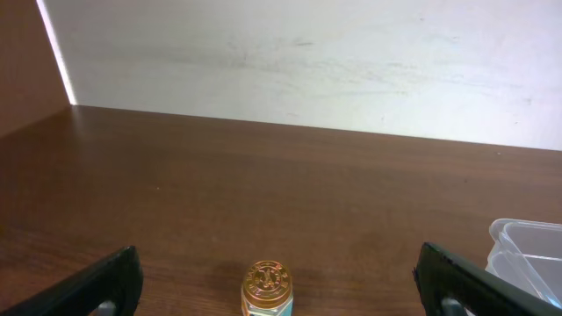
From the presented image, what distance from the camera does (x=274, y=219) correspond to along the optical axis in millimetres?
364

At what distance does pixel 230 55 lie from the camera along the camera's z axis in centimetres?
58.6

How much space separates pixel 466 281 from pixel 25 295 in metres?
0.35

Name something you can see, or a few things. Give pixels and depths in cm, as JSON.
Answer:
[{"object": "small gold-capped bottle", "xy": [265, 288], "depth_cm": 22.0}]

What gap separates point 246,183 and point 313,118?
25.9 centimetres

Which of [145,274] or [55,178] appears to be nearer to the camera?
[145,274]

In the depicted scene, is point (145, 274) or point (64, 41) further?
point (64, 41)

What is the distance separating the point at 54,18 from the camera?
1.953ft

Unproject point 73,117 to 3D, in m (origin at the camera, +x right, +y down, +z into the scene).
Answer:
(-0.451, -0.090, 0.609)

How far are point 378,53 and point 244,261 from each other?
454 mm

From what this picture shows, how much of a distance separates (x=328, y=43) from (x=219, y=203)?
0.37 m

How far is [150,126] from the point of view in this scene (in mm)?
585

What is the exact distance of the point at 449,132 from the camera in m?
0.60

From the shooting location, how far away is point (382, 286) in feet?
0.94

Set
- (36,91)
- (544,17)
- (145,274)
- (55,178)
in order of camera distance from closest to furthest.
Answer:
1. (145,274)
2. (55,178)
3. (544,17)
4. (36,91)

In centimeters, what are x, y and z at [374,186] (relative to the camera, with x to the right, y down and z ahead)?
(14.3, 4.3, 44.1)

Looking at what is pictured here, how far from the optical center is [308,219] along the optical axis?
369 millimetres

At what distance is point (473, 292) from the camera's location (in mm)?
68
